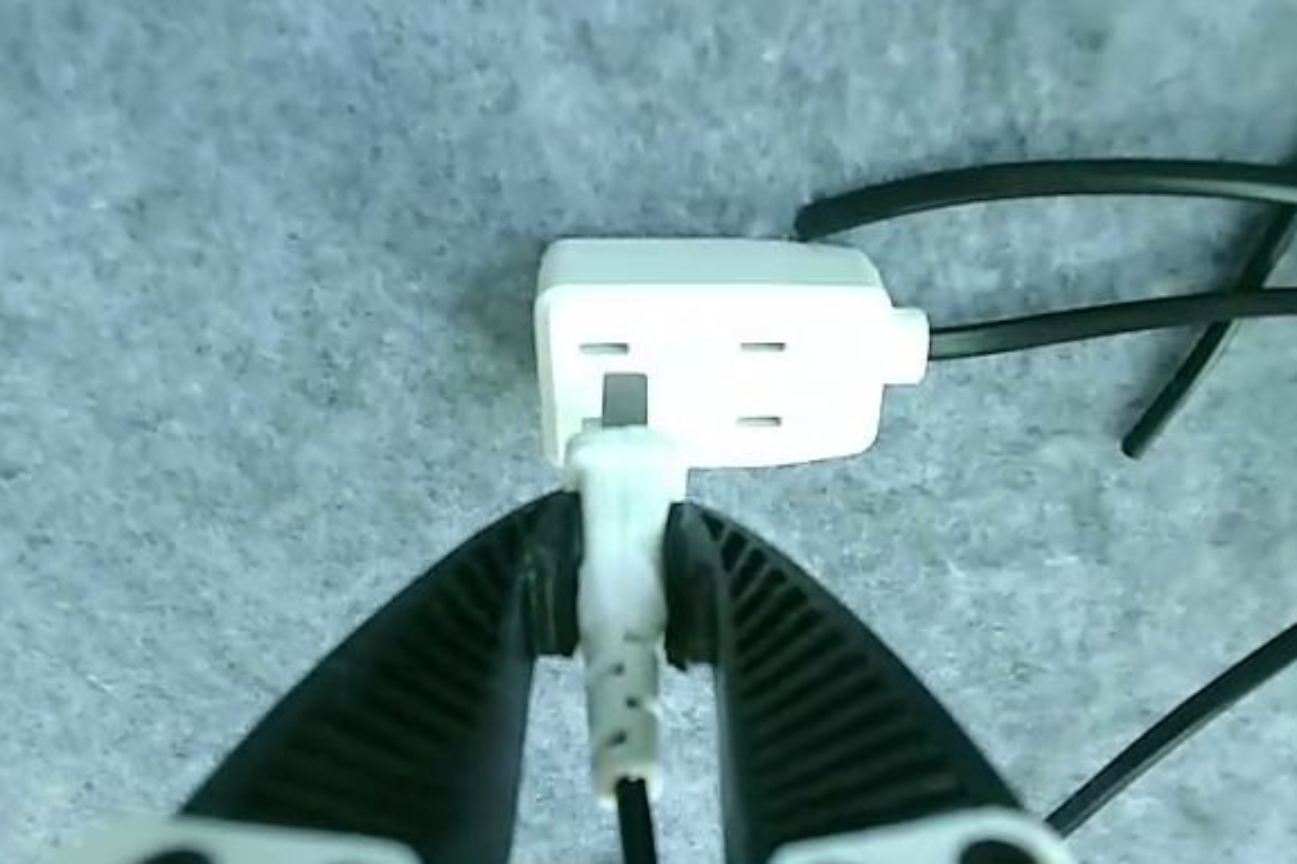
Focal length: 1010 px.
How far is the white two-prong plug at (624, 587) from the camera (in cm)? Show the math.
True span ≈ 4.1 cm
Opposite edges: (624, 427), (624, 779)
Span in pixels = 779 - 427 = 352 px
Distance = focal length · true span / span in pixels = 1010 · 4.1 / 352 = 11.8 cm
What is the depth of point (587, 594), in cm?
12.1
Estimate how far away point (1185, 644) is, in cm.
18.8
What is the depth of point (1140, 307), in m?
0.151
